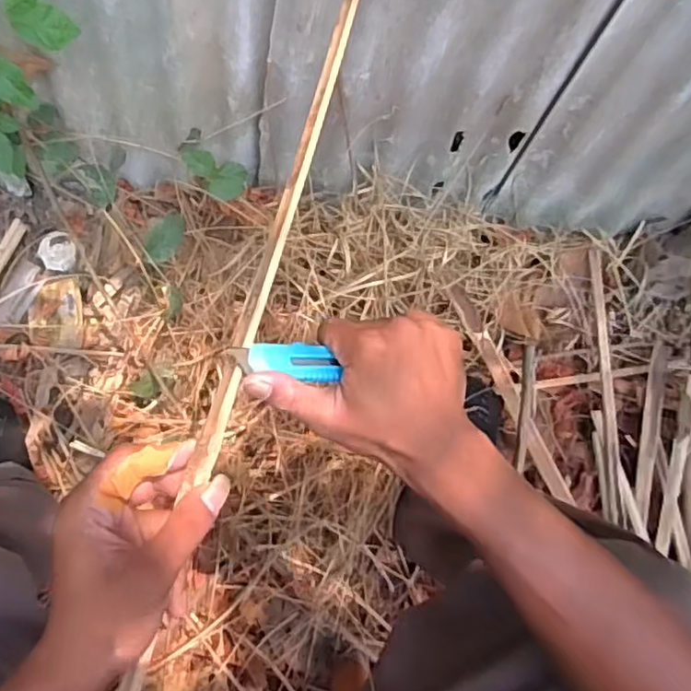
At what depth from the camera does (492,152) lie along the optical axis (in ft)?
2.890

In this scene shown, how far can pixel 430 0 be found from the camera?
2.181 feet

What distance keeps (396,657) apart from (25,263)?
704 mm

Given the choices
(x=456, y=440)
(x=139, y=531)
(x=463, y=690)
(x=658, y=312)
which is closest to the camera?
(x=139, y=531)

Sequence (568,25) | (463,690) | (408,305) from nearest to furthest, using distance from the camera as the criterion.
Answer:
(463,690) → (568,25) → (408,305)

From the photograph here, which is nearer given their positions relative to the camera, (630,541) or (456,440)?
(456,440)

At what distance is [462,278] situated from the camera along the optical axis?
3.090 ft

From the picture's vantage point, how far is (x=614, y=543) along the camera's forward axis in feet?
1.614

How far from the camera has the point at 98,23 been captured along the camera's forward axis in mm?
667

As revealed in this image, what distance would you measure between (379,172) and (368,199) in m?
0.044

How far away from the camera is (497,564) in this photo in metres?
0.375

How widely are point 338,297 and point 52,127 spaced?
17.95 inches

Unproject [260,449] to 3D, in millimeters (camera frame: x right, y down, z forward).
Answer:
(-117, 136, 827)

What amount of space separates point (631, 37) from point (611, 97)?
0.276ft

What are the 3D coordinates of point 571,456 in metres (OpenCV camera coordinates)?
(0.300, 0.148, 0.916)

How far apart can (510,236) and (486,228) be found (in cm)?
3.9

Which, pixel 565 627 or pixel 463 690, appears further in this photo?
pixel 463 690

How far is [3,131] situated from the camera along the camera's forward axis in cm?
69.5

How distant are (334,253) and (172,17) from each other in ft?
1.201

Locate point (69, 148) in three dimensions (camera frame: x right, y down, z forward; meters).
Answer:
(-0.375, -0.268, 0.785)

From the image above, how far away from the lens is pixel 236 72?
0.751 m

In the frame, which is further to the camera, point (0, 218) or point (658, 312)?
point (658, 312)

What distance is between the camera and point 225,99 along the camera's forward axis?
812 millimetres
